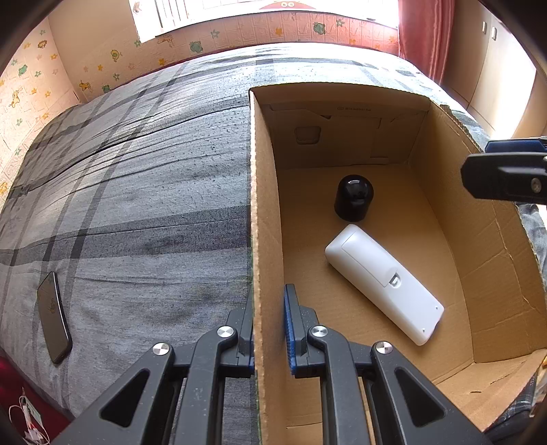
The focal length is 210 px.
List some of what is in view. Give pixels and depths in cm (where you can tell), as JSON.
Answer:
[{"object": "white remote control", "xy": [383, 284], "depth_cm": 15.8}, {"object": "open cardboard box", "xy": [260, 212], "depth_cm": 10.0}, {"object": "black phone", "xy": [54, 317]}, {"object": "black domed cylinder", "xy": [354, 199], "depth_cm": 19.0}]

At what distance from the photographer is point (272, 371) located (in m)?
0.07

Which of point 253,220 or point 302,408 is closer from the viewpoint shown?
point 253,220

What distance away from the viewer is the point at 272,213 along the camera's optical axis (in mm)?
121

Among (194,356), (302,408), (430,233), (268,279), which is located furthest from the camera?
(430,233)

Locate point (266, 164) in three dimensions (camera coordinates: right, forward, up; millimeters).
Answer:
(-2, 135, 48)

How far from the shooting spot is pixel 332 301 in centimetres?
17.5

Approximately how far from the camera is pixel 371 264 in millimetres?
166

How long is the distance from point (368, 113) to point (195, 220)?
0.23 metres

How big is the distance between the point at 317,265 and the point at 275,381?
132mm

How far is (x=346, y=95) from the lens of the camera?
171 millimetres

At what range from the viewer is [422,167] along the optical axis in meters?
0.21

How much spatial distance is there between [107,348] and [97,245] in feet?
0.49

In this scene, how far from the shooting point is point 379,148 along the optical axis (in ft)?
0.75

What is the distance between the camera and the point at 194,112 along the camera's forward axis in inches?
14.65

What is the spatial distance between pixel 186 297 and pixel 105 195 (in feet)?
0.85

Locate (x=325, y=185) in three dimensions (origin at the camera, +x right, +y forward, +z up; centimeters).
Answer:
(6.6, 24.0, 6.2)

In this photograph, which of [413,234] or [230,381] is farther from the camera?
[413,234]
